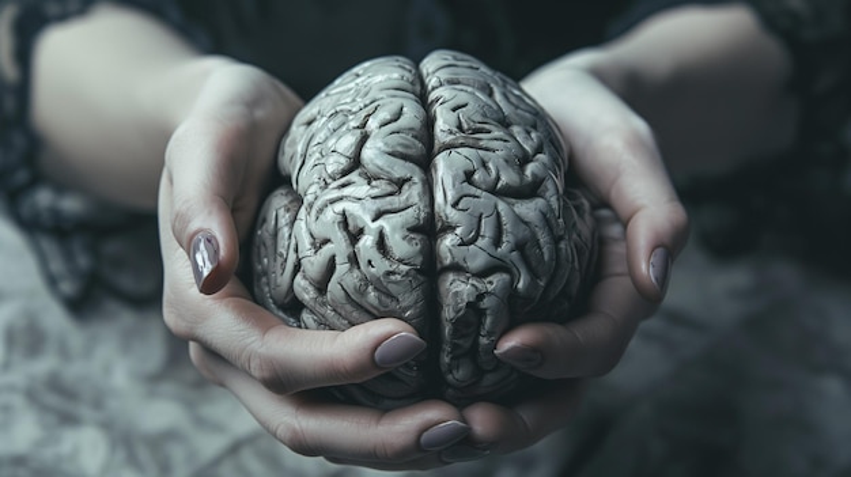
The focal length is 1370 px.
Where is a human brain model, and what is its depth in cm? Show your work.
Location: (424, 222)
Opposite edges: (354, 69), (506, 396)
Size in the image = sqrt((506 - 354)**2 + (396 - 69)**2) = 361 px
Actual size ~ 13.5 cm
Depth = focal length * actual size / size in the image = 1370 * 13.5 / 361 = 51.2 cm
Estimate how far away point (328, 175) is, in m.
0.521
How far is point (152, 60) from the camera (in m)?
0.694
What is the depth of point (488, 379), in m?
0.519
